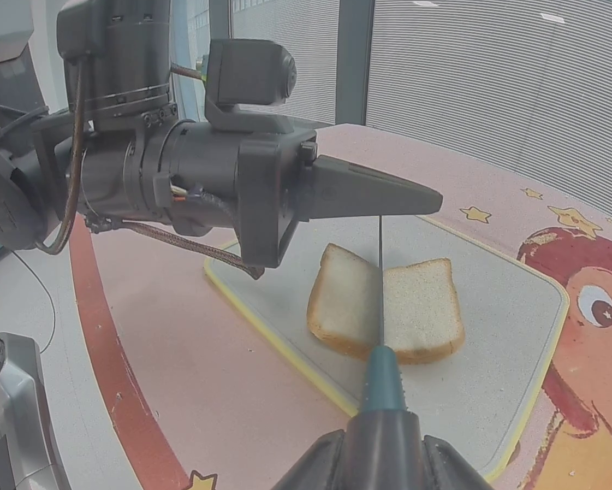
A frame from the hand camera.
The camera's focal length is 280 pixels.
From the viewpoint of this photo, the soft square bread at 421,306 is 155 millimetres away.
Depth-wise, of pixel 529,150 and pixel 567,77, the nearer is pixel 567,77.
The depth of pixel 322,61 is 1555 millimetres.
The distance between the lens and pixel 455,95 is 1083 millimetres.
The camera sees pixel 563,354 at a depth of 129 millimetres.
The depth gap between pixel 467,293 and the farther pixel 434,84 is 952 millimetres.
